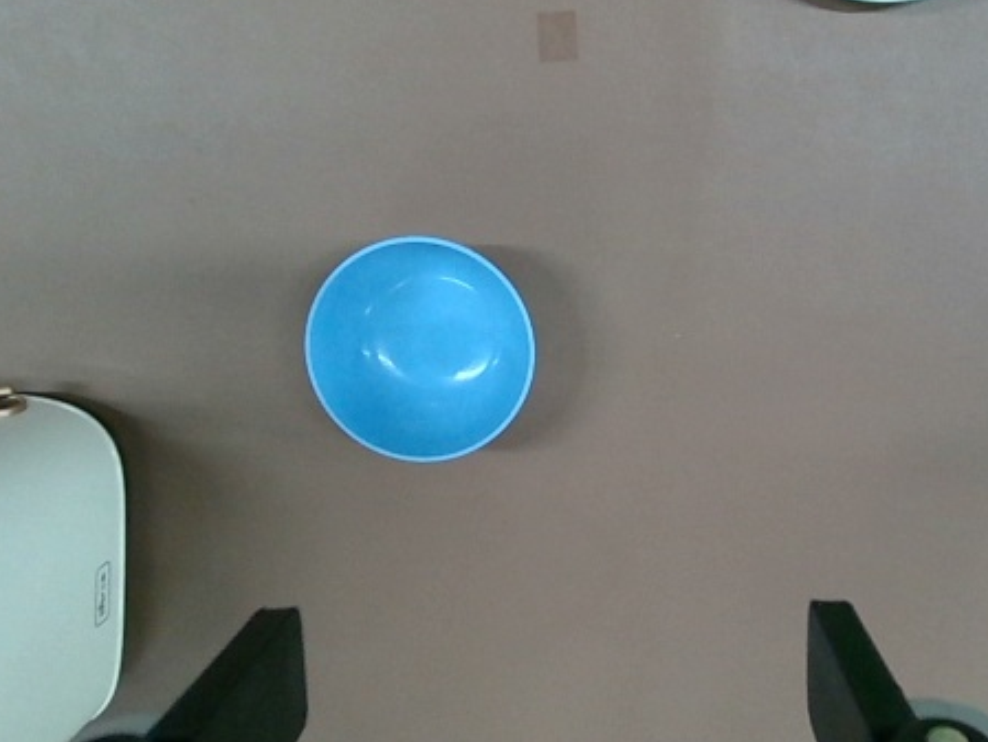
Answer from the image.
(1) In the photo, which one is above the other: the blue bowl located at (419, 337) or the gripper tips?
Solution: The blue bowl located at (419, 337).
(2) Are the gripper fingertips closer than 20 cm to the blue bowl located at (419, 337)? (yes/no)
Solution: No.
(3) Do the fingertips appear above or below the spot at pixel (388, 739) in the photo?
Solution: Above.
